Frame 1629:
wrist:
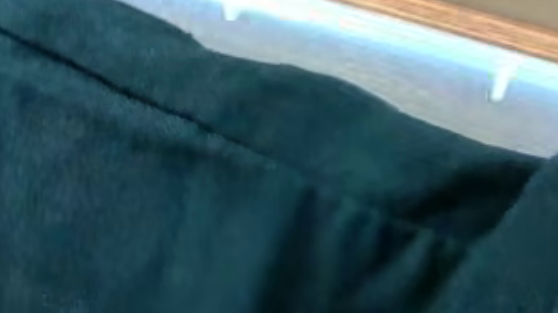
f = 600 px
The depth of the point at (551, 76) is 27.8 centimetres.
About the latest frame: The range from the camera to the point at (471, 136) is 26.3 centimetres.
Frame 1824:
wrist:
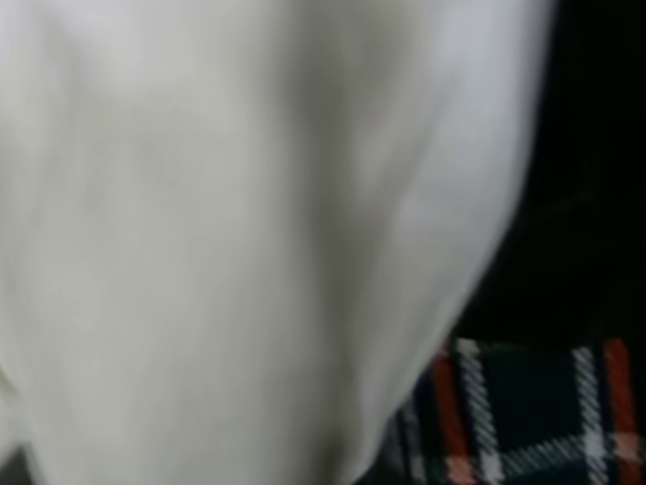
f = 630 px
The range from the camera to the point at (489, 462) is 14.5 centimetres.
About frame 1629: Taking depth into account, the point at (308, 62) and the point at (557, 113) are 12.0 centimetres apart.
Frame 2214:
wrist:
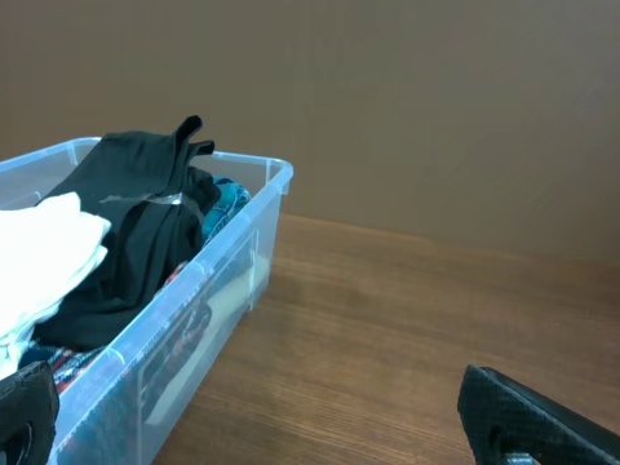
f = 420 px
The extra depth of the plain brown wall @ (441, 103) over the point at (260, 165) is 9.8 centimetres.
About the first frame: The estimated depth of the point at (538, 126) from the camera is 26.2 centimetres.
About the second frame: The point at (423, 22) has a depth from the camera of 9.1 centimetres.
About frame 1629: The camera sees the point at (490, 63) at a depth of 28.8 centimetres.
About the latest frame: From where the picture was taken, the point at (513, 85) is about 52.2 centimetres away.
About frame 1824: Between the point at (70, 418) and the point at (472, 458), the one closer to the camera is the point at (70, 418).
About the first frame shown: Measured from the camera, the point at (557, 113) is 26.5 centimetres away.
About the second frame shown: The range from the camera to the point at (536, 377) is 14.4 centimetres.
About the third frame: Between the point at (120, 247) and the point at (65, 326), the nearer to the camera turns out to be the point at (65, 326).
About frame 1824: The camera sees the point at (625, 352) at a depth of 14.2 centimetres.
